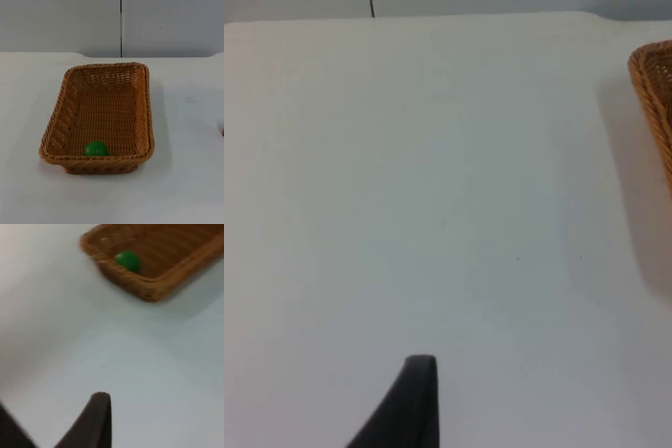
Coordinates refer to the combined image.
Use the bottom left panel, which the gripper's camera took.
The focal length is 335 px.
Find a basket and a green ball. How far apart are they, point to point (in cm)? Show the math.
Basket: at (170, 282), depth ~ 50.0 cm
Green ball: at (127, 260), depth ~ 54.8 cm
Gap in the image plane ~ 7.6 cm
Depth gap = 54.8 - 50.0 = 4.8 cm
Straight-line distance = sqrt(gap in the image plane**2 + depth gap**2) = sqrt(7.6**2 + 4.8**2) = 9.0 cm
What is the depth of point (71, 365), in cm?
47.2
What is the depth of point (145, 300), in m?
0.542
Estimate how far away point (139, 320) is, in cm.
52.1
